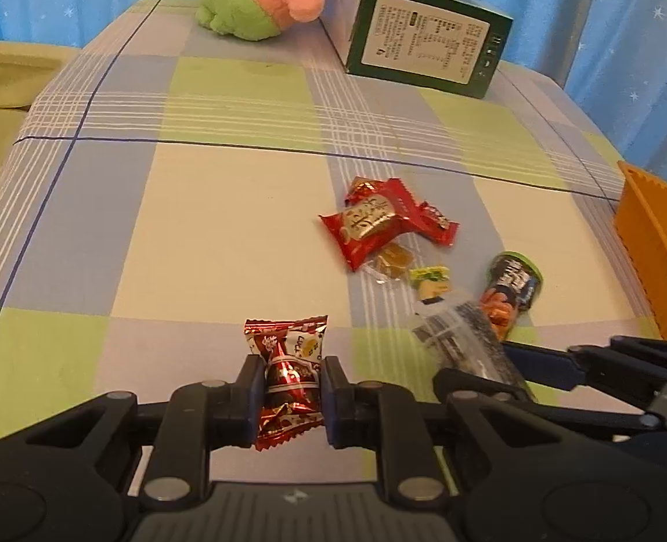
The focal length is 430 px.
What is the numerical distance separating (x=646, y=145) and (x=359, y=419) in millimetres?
1140

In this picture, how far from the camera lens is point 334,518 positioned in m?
0.056

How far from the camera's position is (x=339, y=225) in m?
0.303

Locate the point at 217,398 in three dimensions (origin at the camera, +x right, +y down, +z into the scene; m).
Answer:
(-0.027, 0.031, 0.098)

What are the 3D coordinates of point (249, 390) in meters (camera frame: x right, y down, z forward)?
(-0.021, 0.031, 0.108)

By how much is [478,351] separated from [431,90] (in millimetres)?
415

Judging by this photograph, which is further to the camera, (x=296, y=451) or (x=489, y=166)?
(x=489, y=166)

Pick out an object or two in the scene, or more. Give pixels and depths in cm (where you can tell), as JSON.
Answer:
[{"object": "smaller red wrapper", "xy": [436, 223], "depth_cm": 32.5}, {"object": "white printed label", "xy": [428, 38], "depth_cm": 46.5}, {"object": "clear-wrapped amber sweet", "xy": [390, 264]}]

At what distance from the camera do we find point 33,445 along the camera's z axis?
0.197ft

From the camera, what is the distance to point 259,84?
0.426 m

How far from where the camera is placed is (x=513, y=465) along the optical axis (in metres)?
0.066

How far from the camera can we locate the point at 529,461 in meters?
0.066

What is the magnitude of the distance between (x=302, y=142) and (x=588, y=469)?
357 mm

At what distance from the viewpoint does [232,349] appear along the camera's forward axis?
0.239 meters

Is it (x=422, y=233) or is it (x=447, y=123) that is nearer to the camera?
(x=422, y=233)

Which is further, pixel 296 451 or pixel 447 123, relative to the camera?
pixel 447 123

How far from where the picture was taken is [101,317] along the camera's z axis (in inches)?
8.97

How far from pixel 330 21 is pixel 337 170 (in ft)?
1.102
